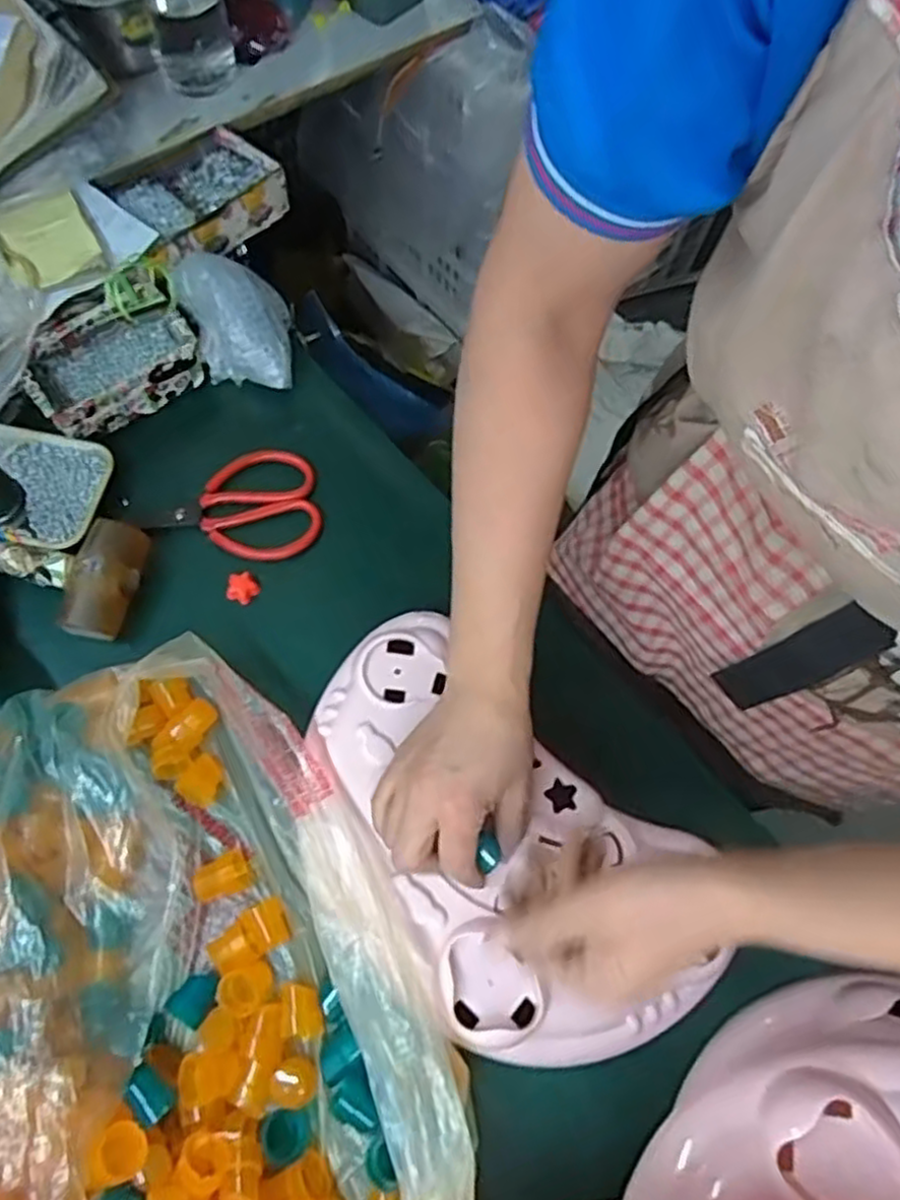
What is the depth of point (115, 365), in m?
0.66
